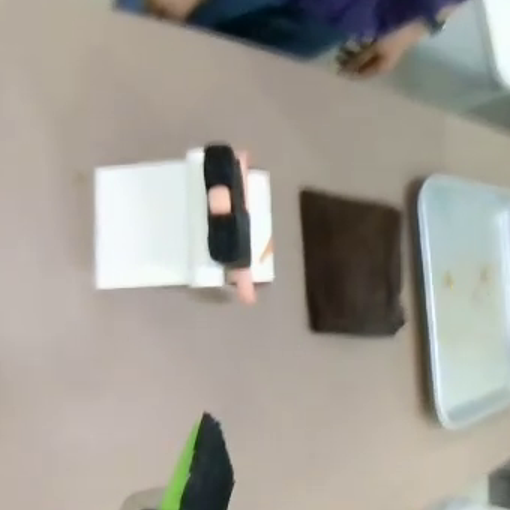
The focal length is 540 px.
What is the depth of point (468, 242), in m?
0.737
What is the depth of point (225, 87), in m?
0.503
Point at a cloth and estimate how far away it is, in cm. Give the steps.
Location: (351, 237)
Edge pixels: (349, 199), (355, 333)
Span in pixels = √((355 - 349)² + (333 - 199)²) = 134 px
Physical span ≈ 14.6 cm
Distance from the camera = focal length · physical span / span in pixels = 540 · 14.6 / 134 = 58.8 cm
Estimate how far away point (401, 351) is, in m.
0.637
